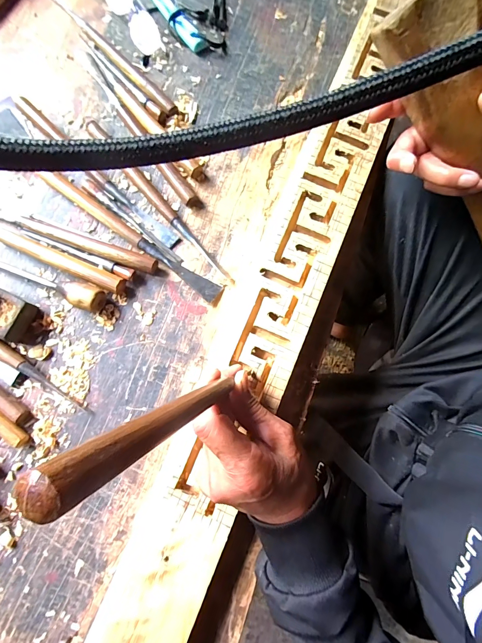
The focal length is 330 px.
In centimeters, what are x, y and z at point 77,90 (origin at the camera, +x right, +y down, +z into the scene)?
(-21.0, -29.6, 41.8)

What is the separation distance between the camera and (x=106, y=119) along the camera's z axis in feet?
1.356

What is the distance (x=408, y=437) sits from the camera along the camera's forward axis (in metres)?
0.383

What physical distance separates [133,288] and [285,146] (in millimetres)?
260

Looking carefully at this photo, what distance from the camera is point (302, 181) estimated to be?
0.366 m

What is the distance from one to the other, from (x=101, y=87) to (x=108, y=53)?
0.167ft

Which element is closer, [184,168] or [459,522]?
[459,522]

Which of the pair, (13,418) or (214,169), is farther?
(214,169)

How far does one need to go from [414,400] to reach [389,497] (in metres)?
0.116

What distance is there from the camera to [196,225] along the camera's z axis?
0.389 m

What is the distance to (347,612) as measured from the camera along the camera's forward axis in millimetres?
247

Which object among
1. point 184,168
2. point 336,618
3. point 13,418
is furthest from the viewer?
point 184,168

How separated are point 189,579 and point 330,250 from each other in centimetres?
34.5

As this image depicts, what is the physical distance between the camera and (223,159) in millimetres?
405

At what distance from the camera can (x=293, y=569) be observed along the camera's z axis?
0.259m

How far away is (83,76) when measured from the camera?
0.419m

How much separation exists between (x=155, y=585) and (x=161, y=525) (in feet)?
0.156

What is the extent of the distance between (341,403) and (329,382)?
0.036m

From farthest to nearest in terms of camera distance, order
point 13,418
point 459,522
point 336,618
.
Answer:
point 13,418, point 336,618, point 459,522

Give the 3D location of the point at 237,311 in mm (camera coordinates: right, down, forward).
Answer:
(-3, -11, 359)

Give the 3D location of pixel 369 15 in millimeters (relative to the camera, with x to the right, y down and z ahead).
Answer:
(165, -393, 418)

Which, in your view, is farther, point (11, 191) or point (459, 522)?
point (11, 191)

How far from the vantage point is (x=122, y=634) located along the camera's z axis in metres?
0.282
